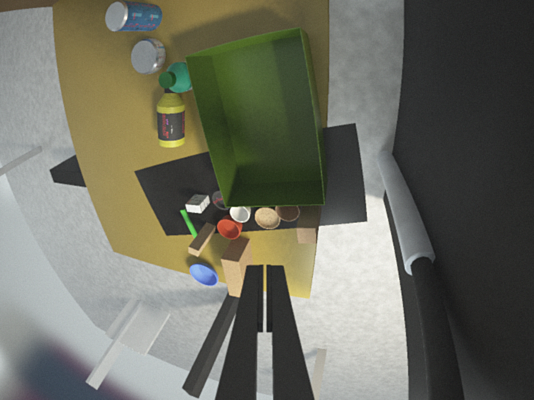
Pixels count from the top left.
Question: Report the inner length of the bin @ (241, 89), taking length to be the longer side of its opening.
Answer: 30.5 cm

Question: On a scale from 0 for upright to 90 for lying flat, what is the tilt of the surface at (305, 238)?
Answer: 90°

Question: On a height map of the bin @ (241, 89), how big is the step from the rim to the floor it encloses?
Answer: 10.2 cm

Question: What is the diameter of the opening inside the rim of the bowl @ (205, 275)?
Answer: 9.7 cm

